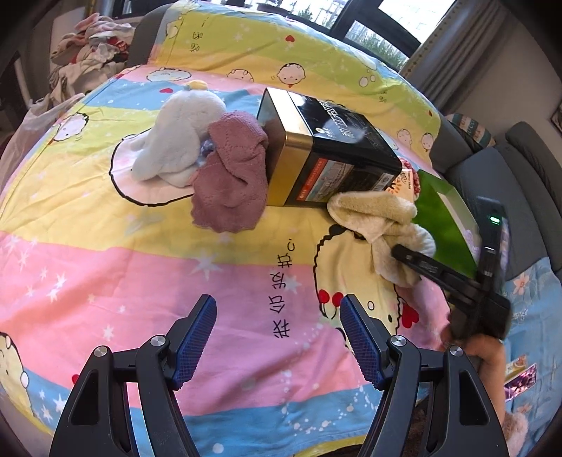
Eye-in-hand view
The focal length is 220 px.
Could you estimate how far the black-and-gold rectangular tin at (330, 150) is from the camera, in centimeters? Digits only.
17.7
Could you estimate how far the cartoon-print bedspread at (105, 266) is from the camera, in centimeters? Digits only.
13.3
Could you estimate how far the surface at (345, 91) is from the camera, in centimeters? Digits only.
49.6
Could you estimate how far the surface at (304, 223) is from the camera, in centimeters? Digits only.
23.6
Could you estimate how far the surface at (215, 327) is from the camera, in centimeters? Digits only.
14.8
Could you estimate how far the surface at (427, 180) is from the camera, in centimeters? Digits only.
28.6
